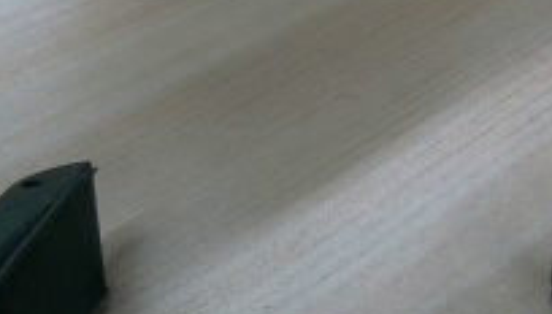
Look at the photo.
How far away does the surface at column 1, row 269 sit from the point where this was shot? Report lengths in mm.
approximately 66 mm

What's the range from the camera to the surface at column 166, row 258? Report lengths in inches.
approximately 4.2 in

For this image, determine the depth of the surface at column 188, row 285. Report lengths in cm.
approximately 10.5 cm

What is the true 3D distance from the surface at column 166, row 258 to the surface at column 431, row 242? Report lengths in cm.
approximately 4.9 cm

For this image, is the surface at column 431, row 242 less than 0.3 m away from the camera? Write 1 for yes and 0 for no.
1

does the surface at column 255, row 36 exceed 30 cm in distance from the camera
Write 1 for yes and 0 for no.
0

